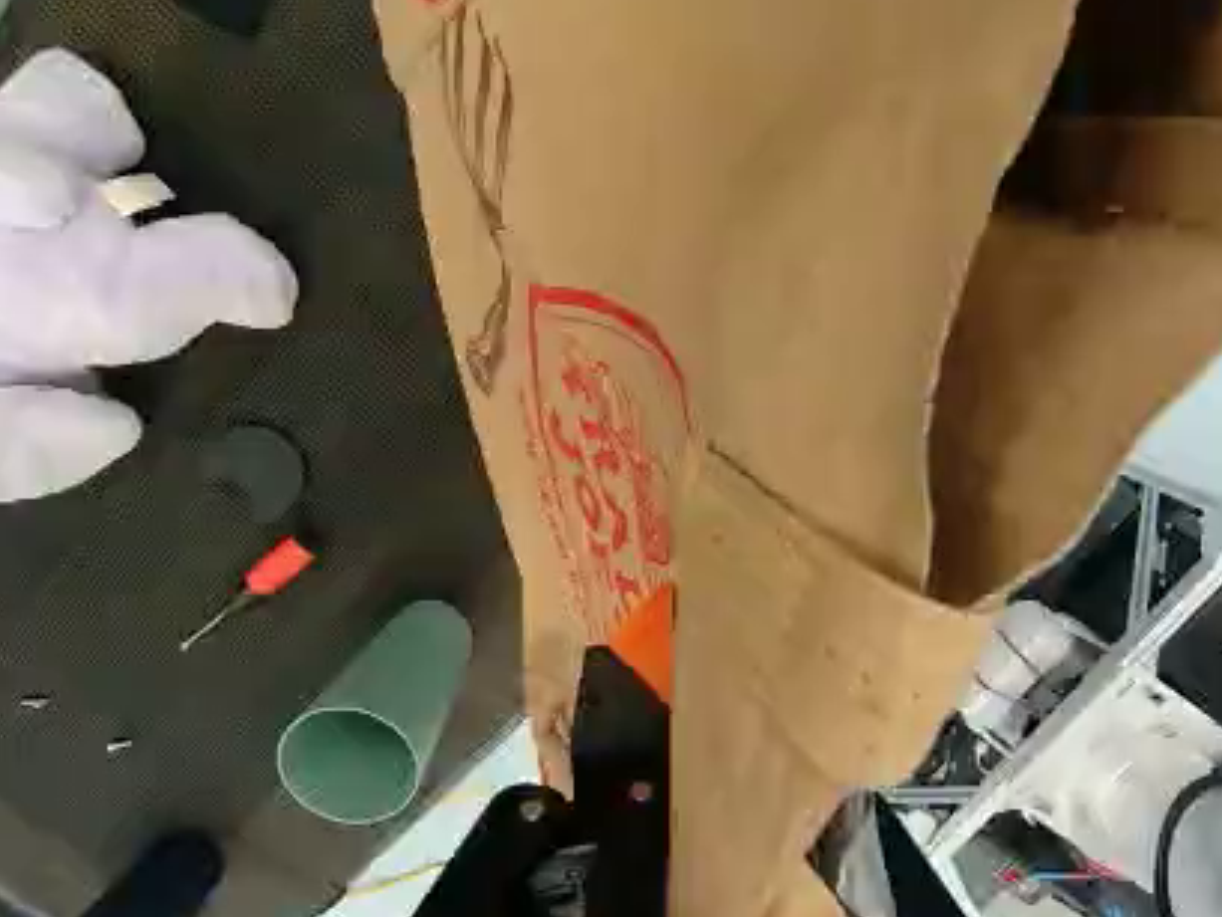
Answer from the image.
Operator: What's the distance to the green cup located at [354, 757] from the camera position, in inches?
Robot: 19.0
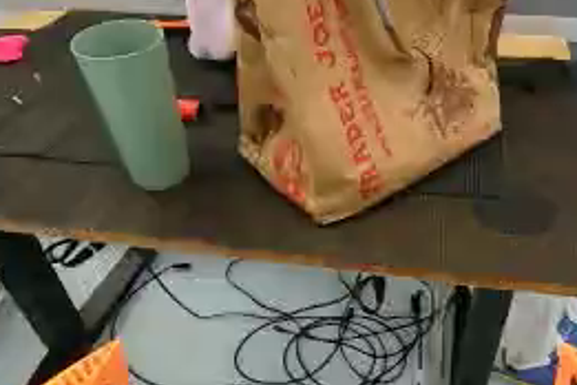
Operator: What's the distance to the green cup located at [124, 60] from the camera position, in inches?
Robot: 19.4
